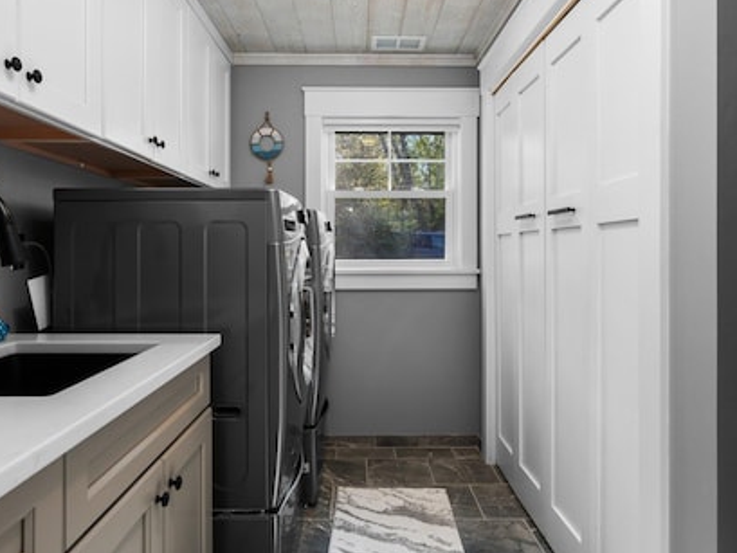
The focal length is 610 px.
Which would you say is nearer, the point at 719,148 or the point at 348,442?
the point at 719,148

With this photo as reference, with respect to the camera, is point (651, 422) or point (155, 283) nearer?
point (651, 422)

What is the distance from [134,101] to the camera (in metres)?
2.03

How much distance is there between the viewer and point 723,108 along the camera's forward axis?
1250 millimetres

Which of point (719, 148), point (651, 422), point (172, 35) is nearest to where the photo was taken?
point (719, 148)

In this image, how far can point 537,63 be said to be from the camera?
2.56 meters

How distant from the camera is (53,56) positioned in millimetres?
1466

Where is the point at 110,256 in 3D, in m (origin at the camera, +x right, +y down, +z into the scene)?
(-0.82, -0.06, 1.93)

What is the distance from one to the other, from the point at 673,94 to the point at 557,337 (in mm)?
1160

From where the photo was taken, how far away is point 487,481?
3.22 m

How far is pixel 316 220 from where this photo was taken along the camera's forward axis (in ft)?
8.88

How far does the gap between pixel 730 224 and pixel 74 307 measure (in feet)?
5.98

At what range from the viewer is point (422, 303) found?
377 centimetres

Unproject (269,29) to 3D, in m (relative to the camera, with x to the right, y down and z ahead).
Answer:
(-0.54, -1.33, 3.24)

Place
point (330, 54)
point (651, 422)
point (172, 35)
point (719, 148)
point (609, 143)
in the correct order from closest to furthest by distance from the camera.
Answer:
point (719, 148)
point (651, 422)
point (609, 143)
point (172, 35)
point (330, 54)

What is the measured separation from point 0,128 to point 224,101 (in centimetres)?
189

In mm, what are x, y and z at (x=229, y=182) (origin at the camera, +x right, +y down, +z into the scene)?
(-839, -567, 3653)

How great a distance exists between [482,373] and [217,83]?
7.42 ft

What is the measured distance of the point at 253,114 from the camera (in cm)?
370

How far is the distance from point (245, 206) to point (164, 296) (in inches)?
15.1

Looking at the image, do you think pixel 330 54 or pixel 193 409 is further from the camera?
pixel 330 54

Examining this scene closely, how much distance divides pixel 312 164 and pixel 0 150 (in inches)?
78.6

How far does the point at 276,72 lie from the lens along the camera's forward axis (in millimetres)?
3695
